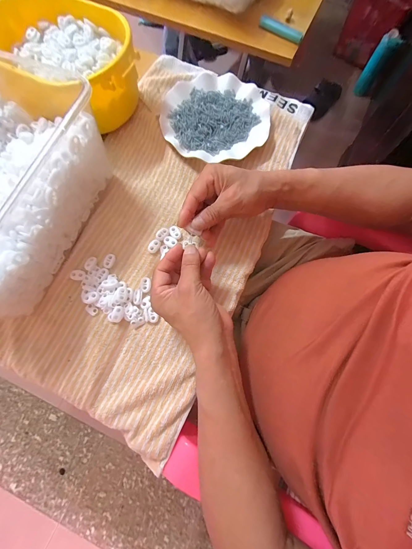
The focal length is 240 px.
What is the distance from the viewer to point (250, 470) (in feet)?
0.789

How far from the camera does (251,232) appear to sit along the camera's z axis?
36.7 cm

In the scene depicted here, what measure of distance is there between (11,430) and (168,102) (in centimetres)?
102.7

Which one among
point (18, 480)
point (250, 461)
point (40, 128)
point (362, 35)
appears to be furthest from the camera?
point (362, 35)

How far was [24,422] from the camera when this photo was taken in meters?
0.751

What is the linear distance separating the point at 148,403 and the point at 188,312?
14.9 cm

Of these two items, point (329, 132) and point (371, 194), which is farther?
point (329, 132)

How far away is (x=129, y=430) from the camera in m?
0.295

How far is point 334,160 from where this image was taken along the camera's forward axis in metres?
1.067

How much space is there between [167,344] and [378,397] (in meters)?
0.235

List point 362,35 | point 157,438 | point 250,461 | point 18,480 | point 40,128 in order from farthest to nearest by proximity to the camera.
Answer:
1. point 362,35
2. point 18,480
3. point 40,128
4. point 157,438
5. point 250,461

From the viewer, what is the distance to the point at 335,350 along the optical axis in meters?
0.236

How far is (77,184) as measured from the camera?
0.308 m

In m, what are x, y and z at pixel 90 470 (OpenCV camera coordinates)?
(-0.349, 0.596, 0.714)

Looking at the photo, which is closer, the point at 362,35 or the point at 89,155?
the point at 89,155

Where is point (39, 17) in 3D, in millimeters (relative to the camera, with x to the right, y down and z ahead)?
(-271, -419, 382)

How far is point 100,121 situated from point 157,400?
0.427 metres

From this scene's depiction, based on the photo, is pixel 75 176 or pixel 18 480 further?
pixel 18 480

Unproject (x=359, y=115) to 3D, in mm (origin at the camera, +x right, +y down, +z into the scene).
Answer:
(665, -688, 1018)

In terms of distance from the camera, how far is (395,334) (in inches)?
8.32

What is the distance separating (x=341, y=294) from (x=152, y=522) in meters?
0.863

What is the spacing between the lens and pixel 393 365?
0.657 ft
